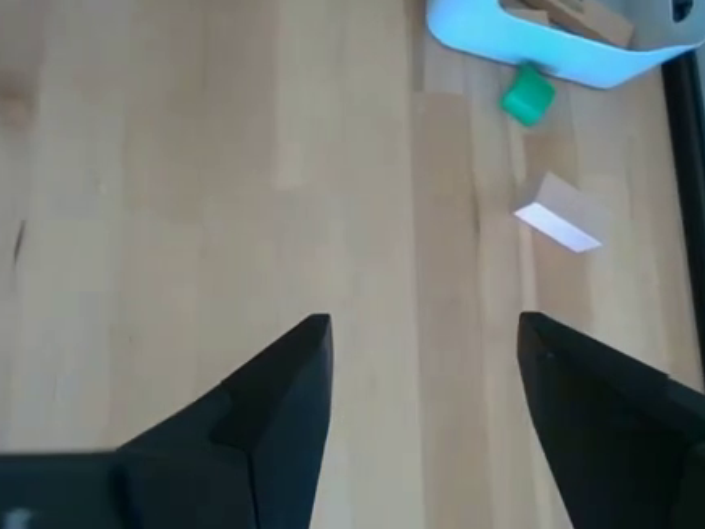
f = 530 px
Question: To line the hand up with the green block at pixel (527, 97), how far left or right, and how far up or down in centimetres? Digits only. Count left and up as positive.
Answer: [-10.3, 2.3]

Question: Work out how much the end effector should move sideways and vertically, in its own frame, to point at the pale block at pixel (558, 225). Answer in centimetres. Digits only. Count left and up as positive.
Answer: [-12.1, -6.2]

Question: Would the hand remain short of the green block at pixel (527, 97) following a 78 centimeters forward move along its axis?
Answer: no

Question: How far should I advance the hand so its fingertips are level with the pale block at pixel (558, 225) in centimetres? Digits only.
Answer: 26.5

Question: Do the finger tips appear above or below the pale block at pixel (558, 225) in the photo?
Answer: below

